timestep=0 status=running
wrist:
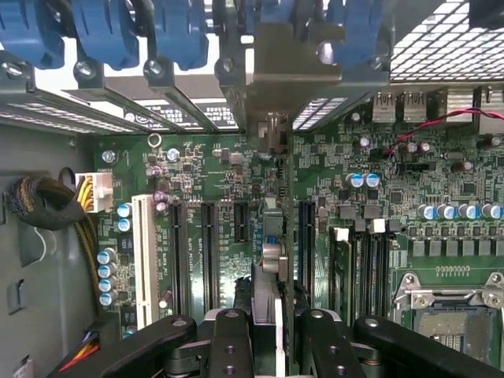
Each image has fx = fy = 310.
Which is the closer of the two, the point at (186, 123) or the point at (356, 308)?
The point at (186, 123).

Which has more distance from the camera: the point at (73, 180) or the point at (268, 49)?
The point at (73, 180).

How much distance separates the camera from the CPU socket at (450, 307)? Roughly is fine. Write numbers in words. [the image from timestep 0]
One hundred ninety-eight millimetres.

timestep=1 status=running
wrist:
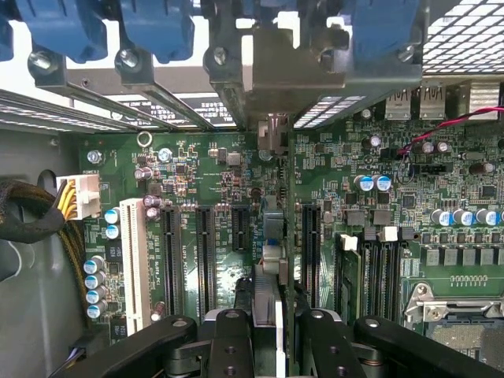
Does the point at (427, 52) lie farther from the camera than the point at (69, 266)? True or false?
False.

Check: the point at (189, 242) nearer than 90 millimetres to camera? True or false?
False.

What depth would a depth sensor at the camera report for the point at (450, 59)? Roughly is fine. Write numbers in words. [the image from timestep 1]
One hundred nineteen millimetres.

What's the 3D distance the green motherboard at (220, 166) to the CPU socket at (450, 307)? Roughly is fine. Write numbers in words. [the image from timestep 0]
One hundred seventy-four millimetres.

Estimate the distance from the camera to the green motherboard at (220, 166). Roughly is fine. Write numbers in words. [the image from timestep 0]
One hundred ninety-seven millimetres.

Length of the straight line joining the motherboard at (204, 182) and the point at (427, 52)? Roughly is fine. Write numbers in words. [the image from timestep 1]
One hundred twenty-three millimetres.

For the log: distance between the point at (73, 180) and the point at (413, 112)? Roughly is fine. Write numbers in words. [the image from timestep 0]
Two hundred eight millimetres.

